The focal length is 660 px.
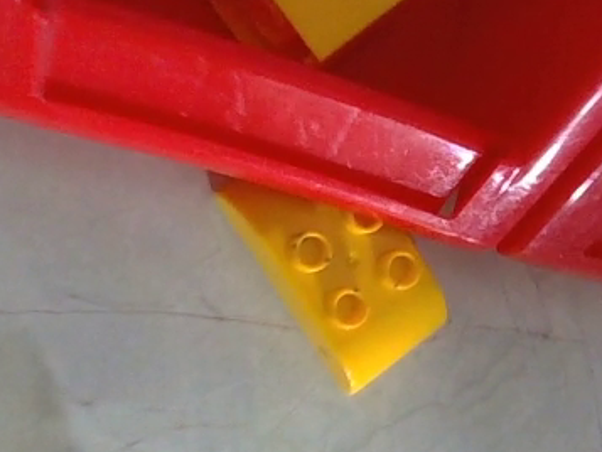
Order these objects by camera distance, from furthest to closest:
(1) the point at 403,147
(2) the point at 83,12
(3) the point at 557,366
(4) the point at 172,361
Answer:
(3) the point at 557,366 > (4) the point at 172,361 > (1) the point at 403,147 > (2) the point at 83,12

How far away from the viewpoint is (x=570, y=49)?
0.139 meters

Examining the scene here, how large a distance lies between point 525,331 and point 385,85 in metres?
0.081

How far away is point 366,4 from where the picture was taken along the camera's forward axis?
0.150m

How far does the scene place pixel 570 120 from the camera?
134 millimetres

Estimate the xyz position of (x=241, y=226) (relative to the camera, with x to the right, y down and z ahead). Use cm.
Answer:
(-1.5, 0.0, 16.4)

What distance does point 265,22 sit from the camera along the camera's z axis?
0.153 m

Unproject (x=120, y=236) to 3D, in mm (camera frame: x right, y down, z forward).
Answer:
(-45, 3, 164)

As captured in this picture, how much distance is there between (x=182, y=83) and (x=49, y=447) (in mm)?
93

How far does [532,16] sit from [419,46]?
3.6 cm

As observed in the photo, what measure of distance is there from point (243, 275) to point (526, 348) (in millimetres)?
87

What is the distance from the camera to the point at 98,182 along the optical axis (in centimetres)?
16.3

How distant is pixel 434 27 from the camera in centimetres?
18.7

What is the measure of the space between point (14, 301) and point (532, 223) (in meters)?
0.122

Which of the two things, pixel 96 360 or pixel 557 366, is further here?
pixel 557 366

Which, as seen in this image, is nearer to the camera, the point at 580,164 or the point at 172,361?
the point at 580,164

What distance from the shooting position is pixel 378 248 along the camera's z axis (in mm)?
161

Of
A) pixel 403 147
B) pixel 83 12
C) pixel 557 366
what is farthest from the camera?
pixel 557 366

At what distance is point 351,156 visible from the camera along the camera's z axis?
143mm

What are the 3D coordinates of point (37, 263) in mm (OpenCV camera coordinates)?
(-64, 9, 157)

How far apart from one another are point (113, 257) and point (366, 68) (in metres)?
0.082

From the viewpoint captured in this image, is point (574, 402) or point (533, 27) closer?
point (533, 27)

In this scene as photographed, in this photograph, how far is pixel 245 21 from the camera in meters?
0.156
